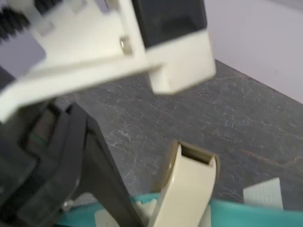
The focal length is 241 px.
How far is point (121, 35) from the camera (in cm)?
9.6
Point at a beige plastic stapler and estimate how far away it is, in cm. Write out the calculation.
Pixel: (179, 216)
Endpoints: (156, 205), (201, 219)
Size in the image = sqrt((201 - 156)**2 + (219 - 205)**2) = 47 px
Real size ~ 2.5 cm
Depth = focal length * real size / size in the image = 241 * 2.5 / 47 = 12.8 cm
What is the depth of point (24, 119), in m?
0.09
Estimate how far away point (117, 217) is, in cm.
12.6
